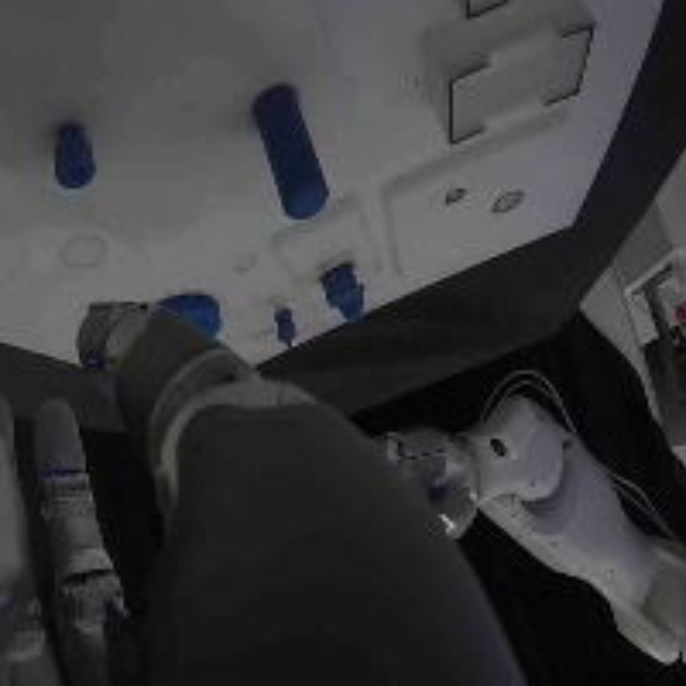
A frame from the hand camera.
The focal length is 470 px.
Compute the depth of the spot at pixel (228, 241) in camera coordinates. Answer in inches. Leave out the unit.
9.9
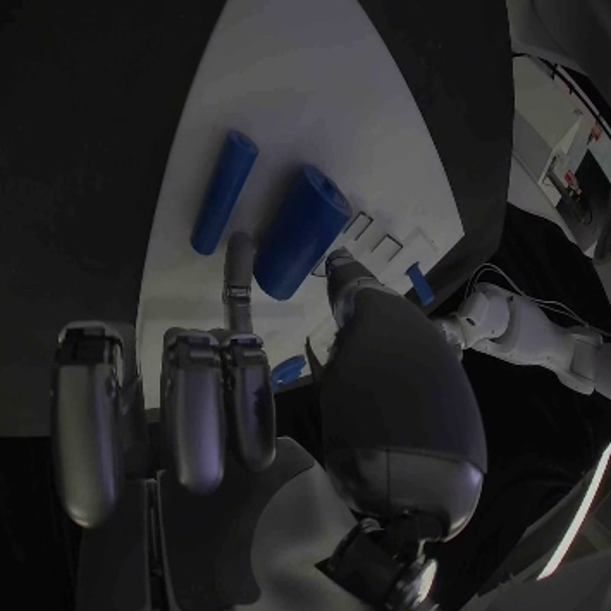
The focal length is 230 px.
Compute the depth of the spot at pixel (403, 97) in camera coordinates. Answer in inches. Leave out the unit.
4.1
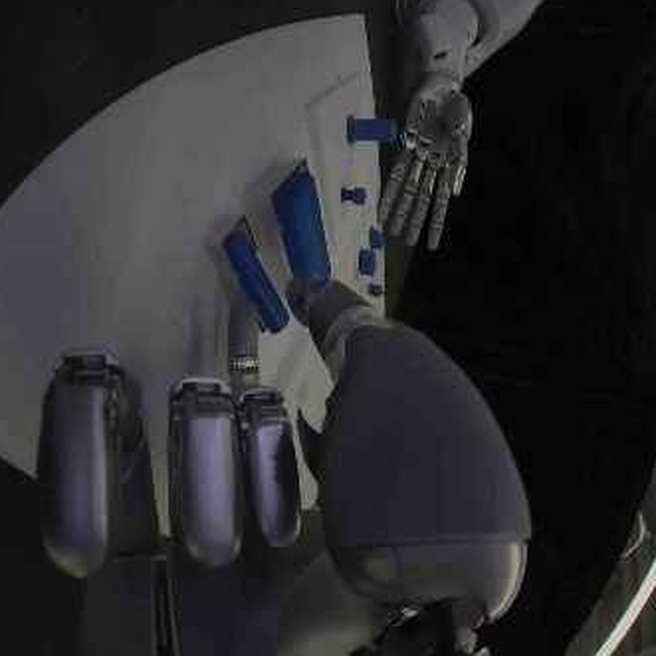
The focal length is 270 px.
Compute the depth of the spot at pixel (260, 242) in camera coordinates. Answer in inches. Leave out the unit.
6.6
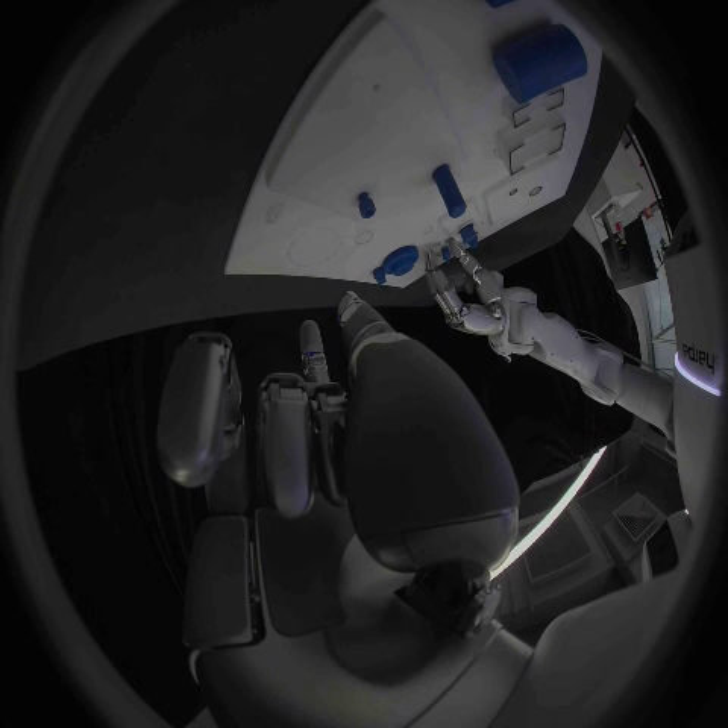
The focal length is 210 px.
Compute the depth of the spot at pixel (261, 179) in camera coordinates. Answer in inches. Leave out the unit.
4.3
